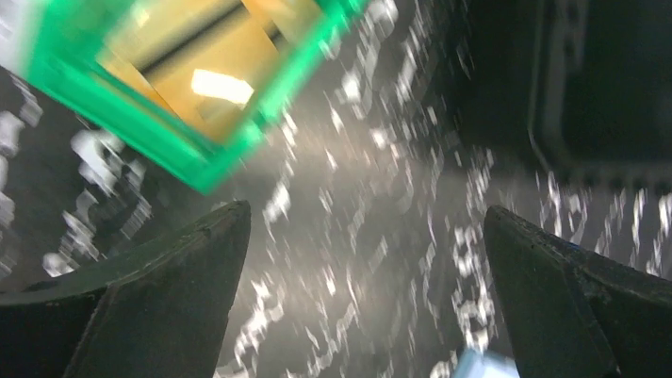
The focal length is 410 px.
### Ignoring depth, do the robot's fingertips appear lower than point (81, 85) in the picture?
yes

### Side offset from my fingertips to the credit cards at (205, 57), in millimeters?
left 117 millimeters

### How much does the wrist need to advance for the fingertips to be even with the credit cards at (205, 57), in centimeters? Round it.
~16 centimeters

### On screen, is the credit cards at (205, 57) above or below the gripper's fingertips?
above

